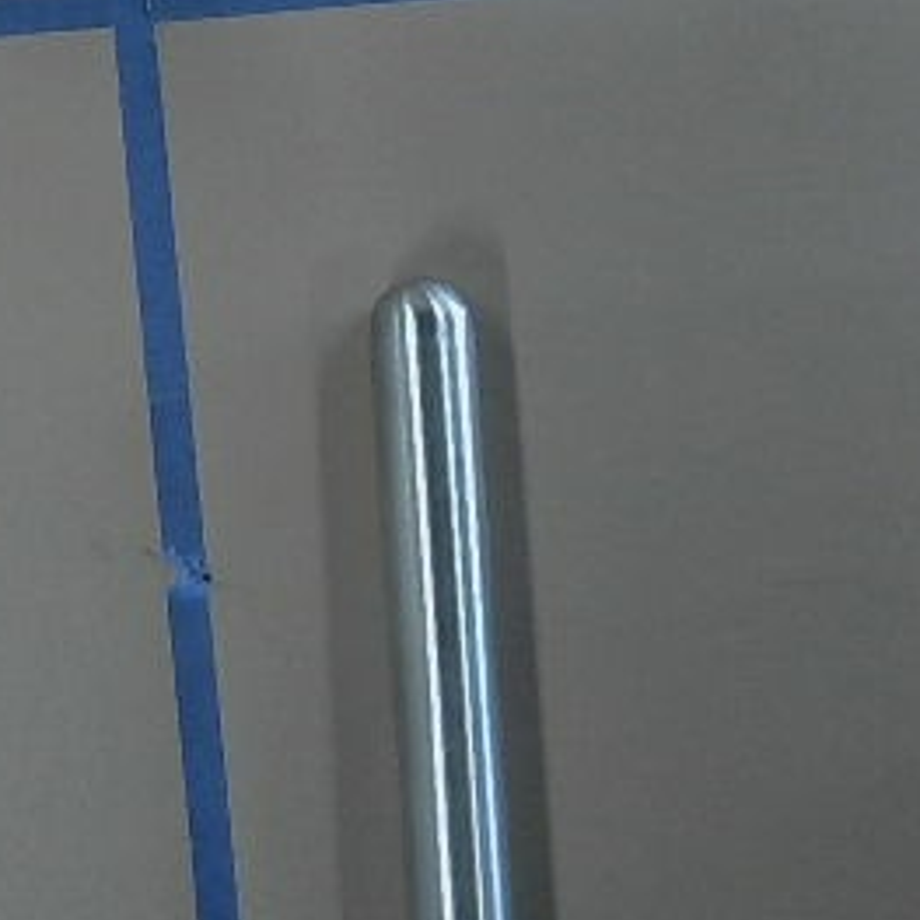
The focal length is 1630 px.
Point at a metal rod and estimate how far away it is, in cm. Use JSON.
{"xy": [421, 327], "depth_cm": 37.1}
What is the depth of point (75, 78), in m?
0.383
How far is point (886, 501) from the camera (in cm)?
39.2
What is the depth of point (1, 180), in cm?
38.3
